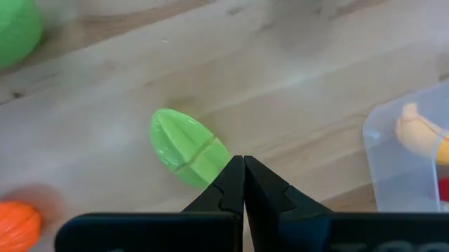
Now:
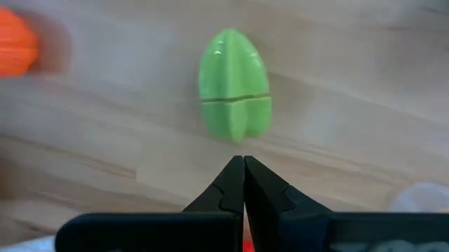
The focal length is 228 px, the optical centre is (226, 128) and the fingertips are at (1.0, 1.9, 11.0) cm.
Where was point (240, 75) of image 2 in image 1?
[184, 137]
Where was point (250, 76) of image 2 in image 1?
[191, 133]
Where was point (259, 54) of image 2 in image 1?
[189, 116]
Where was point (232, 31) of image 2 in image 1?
[159, 112]
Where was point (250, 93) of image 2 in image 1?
[200, 145]
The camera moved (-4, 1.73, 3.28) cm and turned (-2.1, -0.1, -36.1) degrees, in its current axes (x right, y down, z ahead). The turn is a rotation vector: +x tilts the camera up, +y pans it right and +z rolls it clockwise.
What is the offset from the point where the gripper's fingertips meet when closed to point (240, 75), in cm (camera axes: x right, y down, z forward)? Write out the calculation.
Same point in image 1: (184, 137)
Lens distortion: small
Corrected for the turn = (184, 137) rotated by (2.1, 0.1, 36.1) degrees = (190, 103)
Disparity in x = 190 − 240 = -50 px
Pixels from centre = 190 − 226 = -36 px
Depth = (focal length × move right − pixels from centre × move ahead) / disparity = (228 × (-4) − (-36) × 3.28) / (-50) = (-912 − (-118.08)) / (-50) = -793.92 / (-50) = 15.9 cm
Right of the camera = (x − centre x) × depth / focal length = (240 − 226) × 15.9 / 228 = 1.0 cm
Down from the camera = (y − centre y) × depth / focal length = (75 − 128) × 15.9 / 228 = -3.7 cm
From the fingertips = (right, down, depth) − fingertips = (1.0, -3.7, 15.9) − (1.0, 1.9, 11.0) = (0.0, -5.6, 4.9) cm
Would the fingertips close on that exact spot? no
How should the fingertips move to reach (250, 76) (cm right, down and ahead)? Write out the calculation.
Same point in image 1: (191, 133)
Lens distortion: small
Corrected for the turn = (191, 133) rotated by (2.1, 0.1, 36.1) degrees = (198, 104)
Disparity in x = 198 − 250 = -52 px
Pixels from centre = 198 − 226 = -28 px
Depth = (focal length × move right − pixels from centre × move ahead) / disparity = (228 × (-4) − (-28) × 3.28) / (-52) = (-912 − (-91.84)) / (-52) = -820.16 / (-52) = 15.8 cm
Right of the camera = (x − centre x) × depth / focal length = (250 − 226) × 15.8 / 228 = 1.7 cm
Down from the camera = (y − centre y) × depth / focal length = (76 − 128) × 15.8 / 228 = -3.6 cm
From the fingertips = (right, down, depth) − fingertips = (1.7, -3.6, 15.8) − (1.0, 1.9, 11.0) = (0.7, -5.5, 4.8) cm
Would the fingertips close on that exact spot? no
